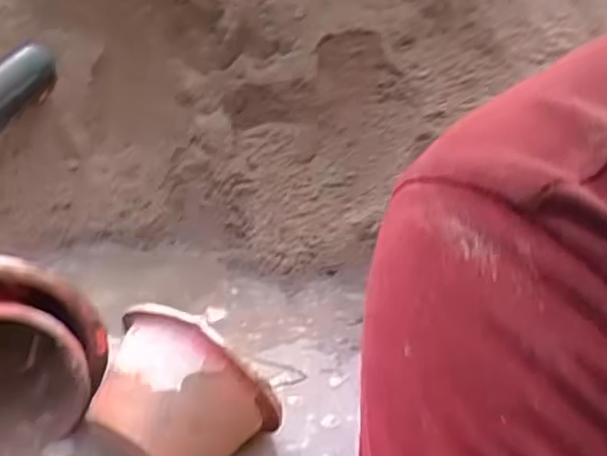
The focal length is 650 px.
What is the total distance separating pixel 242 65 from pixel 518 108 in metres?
1.24

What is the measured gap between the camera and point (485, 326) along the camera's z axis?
14.2cm

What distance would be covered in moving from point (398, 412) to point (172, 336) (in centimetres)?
70.9

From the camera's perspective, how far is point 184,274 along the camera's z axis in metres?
1.30

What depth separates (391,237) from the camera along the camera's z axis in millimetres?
181

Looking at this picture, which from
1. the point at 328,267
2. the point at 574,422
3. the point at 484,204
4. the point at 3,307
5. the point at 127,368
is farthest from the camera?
the point at 328,267

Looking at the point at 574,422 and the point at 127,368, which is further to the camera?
the point at 127,368

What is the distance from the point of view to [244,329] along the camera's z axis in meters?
1.13

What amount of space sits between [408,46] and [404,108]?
12.7cm

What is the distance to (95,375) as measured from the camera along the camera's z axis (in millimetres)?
961

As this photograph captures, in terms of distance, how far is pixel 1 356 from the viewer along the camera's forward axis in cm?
95.4

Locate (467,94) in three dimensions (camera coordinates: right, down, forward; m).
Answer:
(0.317, -0.258, 1.316)

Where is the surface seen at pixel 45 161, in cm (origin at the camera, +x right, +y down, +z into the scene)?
(-52.0, -13.5, 129.0)

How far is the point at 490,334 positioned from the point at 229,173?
4.027 feet

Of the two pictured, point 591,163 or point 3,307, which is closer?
point 591,163

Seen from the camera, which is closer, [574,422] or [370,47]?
[574,422]

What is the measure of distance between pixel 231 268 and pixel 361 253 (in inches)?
10.00

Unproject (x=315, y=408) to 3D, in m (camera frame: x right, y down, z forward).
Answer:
(0.018, 0.279, 0.994)

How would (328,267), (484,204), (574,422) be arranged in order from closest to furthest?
(574,422)
(484,204)
(328,267)

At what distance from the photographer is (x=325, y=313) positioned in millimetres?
1179

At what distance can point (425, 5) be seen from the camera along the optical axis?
132.3 cm

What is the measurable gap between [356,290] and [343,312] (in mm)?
65

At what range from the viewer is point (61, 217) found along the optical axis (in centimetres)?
135.3
